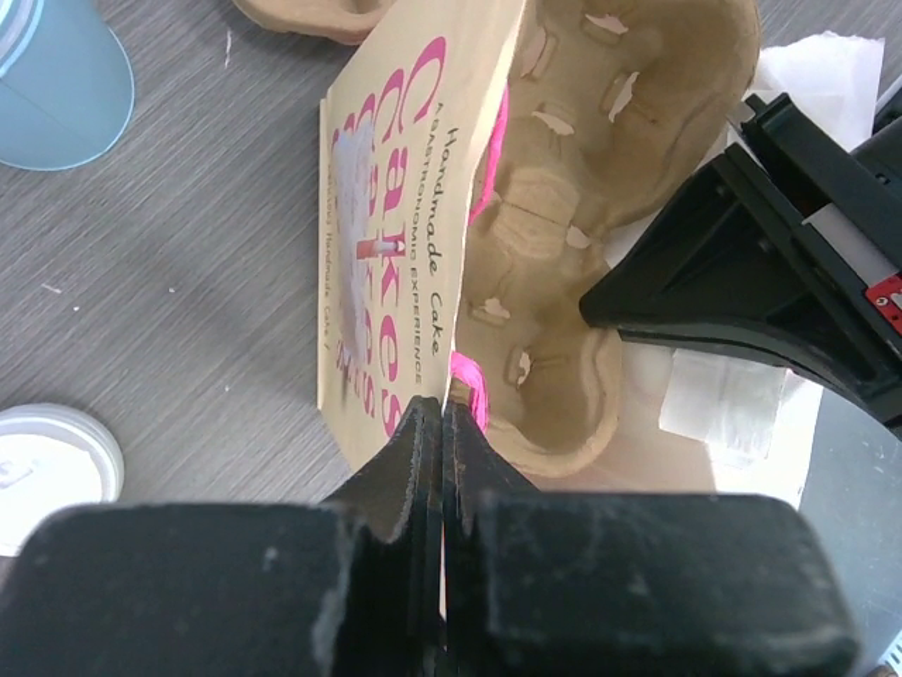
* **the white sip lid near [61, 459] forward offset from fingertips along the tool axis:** 7.2 cm
